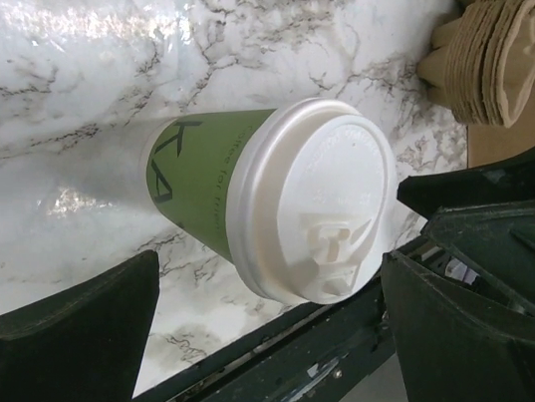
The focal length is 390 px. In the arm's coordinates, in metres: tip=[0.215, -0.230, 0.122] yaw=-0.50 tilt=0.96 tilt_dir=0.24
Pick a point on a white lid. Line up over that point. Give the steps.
White lid: at (311, 200)
Where the gripper would land: (269, 259)
Error right in the picture ≈ 0.010 m
Error up in the picture ≈ 0.023 m
Picture right, in the arm's axes = (cos(yaw), sin(yaw)) = (cos(-0.50), sin(-0.50)) = (0.878, -0.479)
Picture up, in the arm's axes = (-sin(yaw), cos(yaw)) = (0.479, 0.878)
Move = error right * picture right + error up * picture up = 0.010 * (0.878, -0.479) + 0.023 * (0.479, 0.878) = (0.020, 0.015) m
Target = tip + move = (0.215, -0.230) + (0.020, 0.015) = (0.235, -0.215) m
Length of the move = sqrt(0.020^2 + 0.015^2) = 0.025 m
Lined up before moving (within 0.02 m)? 0.025 >= 0.02, so no
